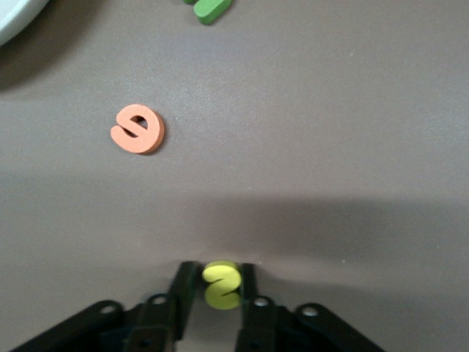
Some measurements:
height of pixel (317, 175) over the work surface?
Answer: 0.0 cm
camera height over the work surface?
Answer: 15.7 cm
